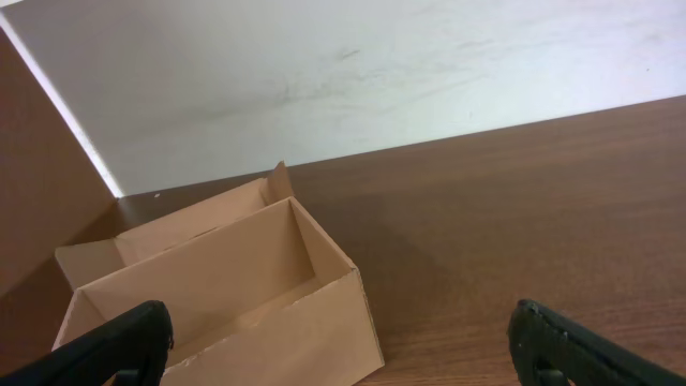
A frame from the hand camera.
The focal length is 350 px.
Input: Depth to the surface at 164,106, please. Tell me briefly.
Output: Approximately 0.624 m.
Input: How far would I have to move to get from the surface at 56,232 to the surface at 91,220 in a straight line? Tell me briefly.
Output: Straight line: 0.073 m.
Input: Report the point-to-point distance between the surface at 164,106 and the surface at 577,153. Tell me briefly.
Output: 0.666 m or so.
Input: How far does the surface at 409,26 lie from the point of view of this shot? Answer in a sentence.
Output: It's roughly 0.525 m from the lens.
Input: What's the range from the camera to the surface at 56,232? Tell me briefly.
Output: Looks like 0.593 m.
